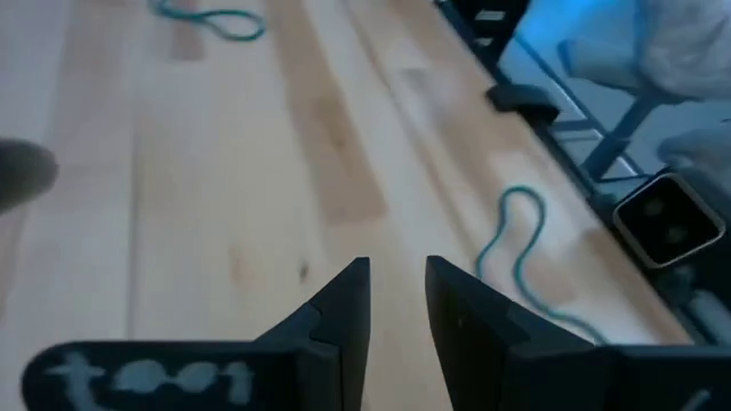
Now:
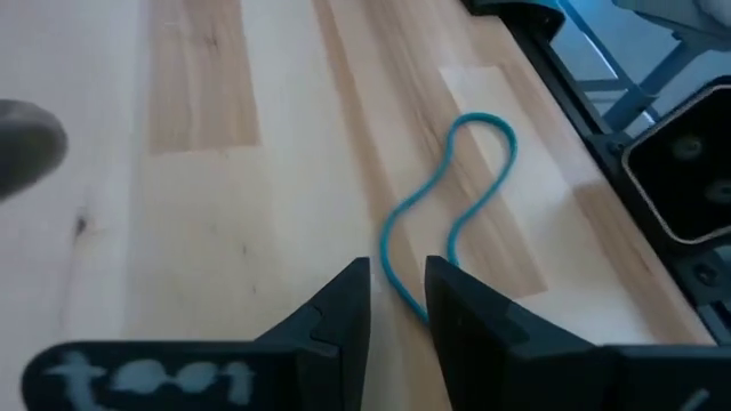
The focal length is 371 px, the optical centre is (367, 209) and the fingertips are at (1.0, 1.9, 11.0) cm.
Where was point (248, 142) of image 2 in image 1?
[380, 213]
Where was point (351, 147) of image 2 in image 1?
[444, 214]
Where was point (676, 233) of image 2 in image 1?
[654, 260]
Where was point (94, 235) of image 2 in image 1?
[312, 278]
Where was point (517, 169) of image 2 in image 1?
[547, 222]
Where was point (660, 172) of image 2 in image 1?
[639, 222]
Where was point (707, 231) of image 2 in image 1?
[673, 257]
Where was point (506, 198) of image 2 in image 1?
[543, 242]
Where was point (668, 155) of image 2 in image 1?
[642, 212]
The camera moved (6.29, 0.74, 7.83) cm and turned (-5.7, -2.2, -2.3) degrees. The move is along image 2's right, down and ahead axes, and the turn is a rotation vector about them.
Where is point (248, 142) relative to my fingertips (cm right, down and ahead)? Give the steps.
In image 1: (380, 213)
Lens distortion: small
Without the rotation = (380, 213) rotated by (5.7, 2.2, 2.3) degrees = (395, 177)
Shift in x = 395 − 248 = 147 px
Pixels from centre = 395 − 367 = 28 px
Depth = (focal length × move right − pixels from centre × move ahead) ÷ shift = (371 × 6.29 − 28 × 7.83) ÷ 147 = (2333.59 − 219.24) ÷ 147 = 2114.35 ÷ 147 = 14.4 cm
Right of the camera = (x − centre x) × depth ÷ focal length = (248 − 367) × 14.4 ÷ 371 = -4.6 cm
Down from the camera = (y − centre y) × depth ÷ focal length = (142 − 209) × 14.4 ÷ 371 = -2.6 cm
From the fingertips = (right, down, depth) − fingertips = (-4.6, -2.6, 14.4) − (1.0, 1.9, 11.0) = (-5.6, -4.5, 3.4) cm
Would the fingertips close on that exact spot? no
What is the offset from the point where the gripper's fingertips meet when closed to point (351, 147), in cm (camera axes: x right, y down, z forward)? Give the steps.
In image 1: (444, 214)
Lens distortion: small
Without the rotation = (444, 214) rotated by (5.7, 2.2, 2.3) degrees = (460, 180)
Shift in x = 460 − 351 = 109 px
Pixels from centre = 460 − 367 = 93 px
Depth = (focal length × move right − pixels from centre × move ahead) ÷ shift = (371 × 6.29 − 93 × 7.83) ÷ 109 = (2333.59 − 728.19) ÷ 109 = 1605.4 ÷ 109 = 14.7 cm
Right of the camera = (x − centre x) × depth ÷ focal length = (351 − 367) × 14.7 ÷ 371 = -0.6 cm
Down from the camera = (y − centre y) × depth ÷ focal length = (147 − 209) × 14.7 ÷ 371 = -2.5 cm
From the fingertips = (right, down, depth) − fingertips = (-0.6, -2.5, 14.7) − (1.0, 1.9, 11.0) = (-1.6, -4.4, 3.7) cm
Would the fingertips close on that exact spot? no
